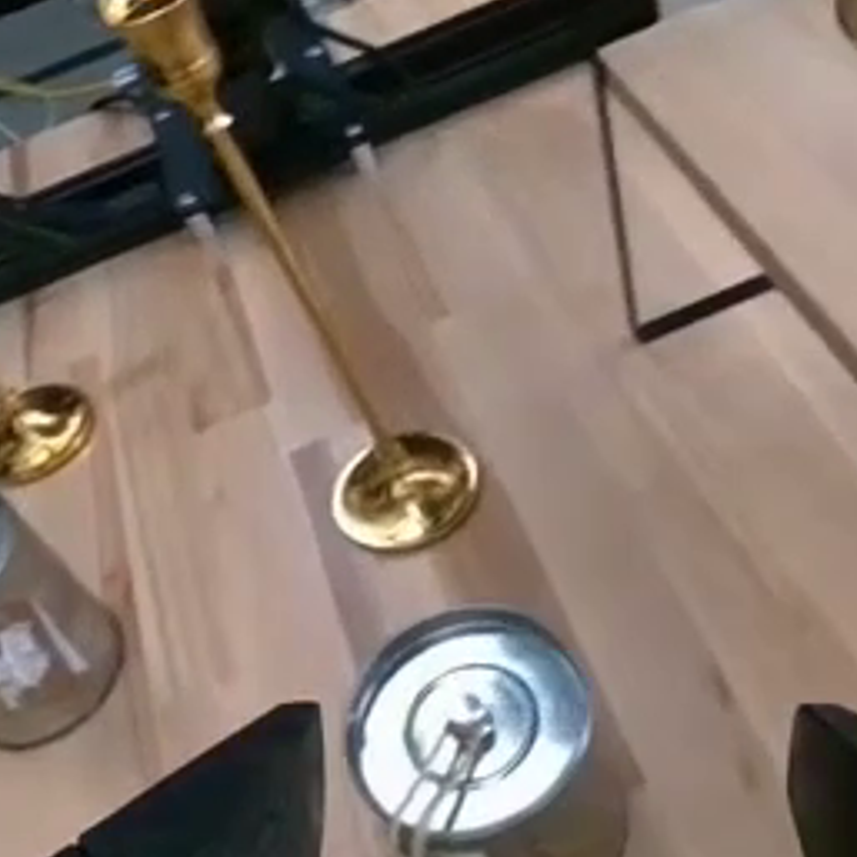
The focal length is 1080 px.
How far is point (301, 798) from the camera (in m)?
0.094
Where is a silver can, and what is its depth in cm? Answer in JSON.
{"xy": [488, 758], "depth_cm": 31.2}
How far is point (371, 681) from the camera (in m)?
0.335
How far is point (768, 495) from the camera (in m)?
0.448
